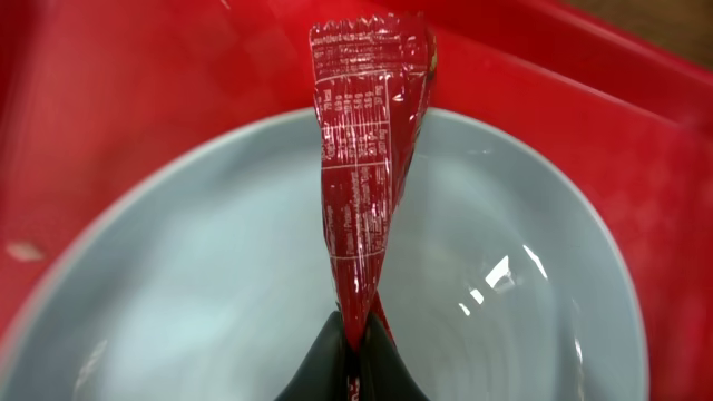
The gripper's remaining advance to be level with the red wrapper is 3.3 centimeters.
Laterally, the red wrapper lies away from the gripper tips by 0.5 centimeters right.
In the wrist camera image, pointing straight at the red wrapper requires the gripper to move up.
